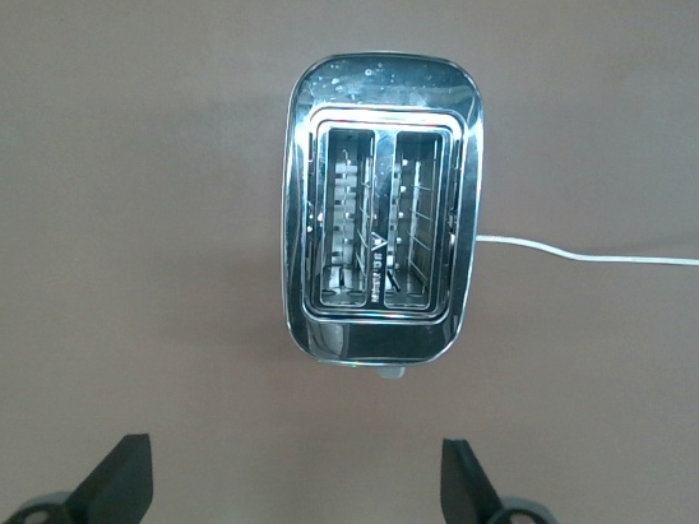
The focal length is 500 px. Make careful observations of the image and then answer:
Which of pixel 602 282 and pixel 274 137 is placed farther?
pixel 602 282

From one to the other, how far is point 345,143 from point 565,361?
0.403 metres

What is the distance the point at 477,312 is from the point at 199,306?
0.333 meters

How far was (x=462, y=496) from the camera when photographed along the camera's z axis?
0.405 feet

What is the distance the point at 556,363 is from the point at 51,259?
24.42 inches

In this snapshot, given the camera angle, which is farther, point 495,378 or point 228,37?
point 495,378

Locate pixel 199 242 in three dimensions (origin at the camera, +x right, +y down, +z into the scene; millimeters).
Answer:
(-174, -22, 569)

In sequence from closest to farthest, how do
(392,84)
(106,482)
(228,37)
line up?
(106,482), (392,84), (228,37)

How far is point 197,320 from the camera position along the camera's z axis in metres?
0.585

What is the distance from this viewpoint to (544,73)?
54.9cm

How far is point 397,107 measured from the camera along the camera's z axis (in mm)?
375

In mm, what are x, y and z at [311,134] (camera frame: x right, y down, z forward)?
(-29, -98, 380)

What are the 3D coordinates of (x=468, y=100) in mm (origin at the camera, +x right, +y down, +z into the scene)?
(89, -122, 375)

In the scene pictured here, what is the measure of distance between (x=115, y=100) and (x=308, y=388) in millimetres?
400

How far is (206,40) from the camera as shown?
530 mm

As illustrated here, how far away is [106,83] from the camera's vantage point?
534 millimetres

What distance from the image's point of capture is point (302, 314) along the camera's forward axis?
1.319 ft

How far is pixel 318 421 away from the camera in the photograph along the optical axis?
61.4 centimetres

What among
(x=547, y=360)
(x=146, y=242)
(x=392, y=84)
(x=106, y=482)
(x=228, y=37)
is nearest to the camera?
(x=106, y=482)

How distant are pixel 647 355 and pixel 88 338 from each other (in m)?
0.684

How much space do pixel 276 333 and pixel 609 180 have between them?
1.397 ft

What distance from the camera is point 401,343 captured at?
0.410 meters

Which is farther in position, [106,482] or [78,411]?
[78,411]
